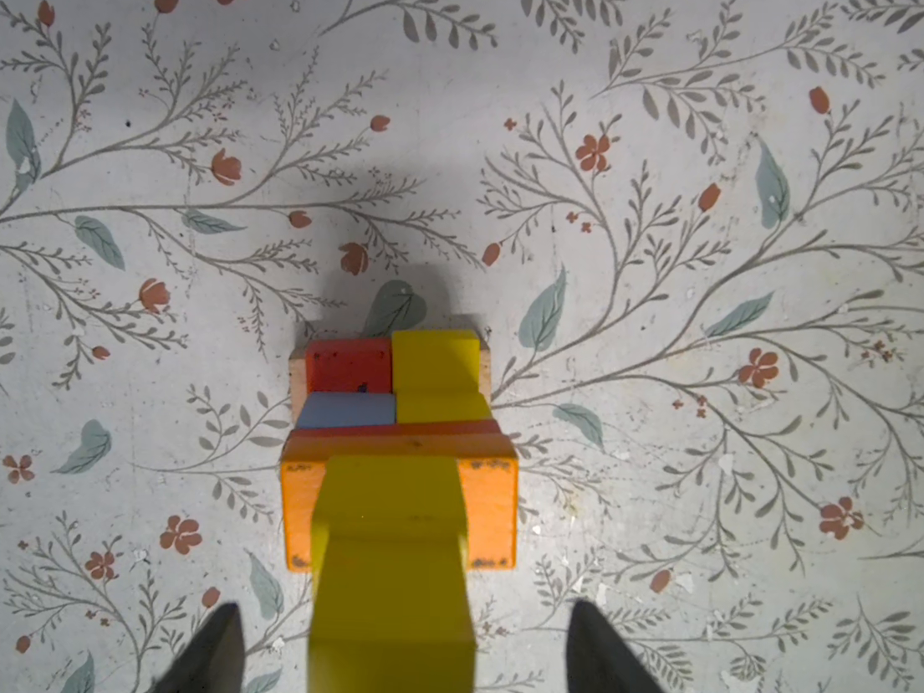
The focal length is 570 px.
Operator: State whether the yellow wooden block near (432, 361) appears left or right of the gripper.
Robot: Right.
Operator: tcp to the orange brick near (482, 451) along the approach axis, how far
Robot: 4.9 cm.
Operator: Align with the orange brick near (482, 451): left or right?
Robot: Right.
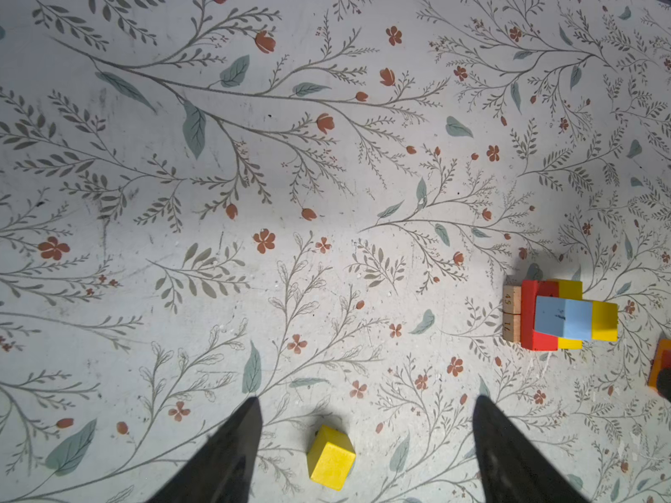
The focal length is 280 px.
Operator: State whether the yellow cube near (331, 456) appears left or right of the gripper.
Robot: Left.
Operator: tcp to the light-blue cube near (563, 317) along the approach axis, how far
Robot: 11.9 cm.
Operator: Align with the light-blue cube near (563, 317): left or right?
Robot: Right.
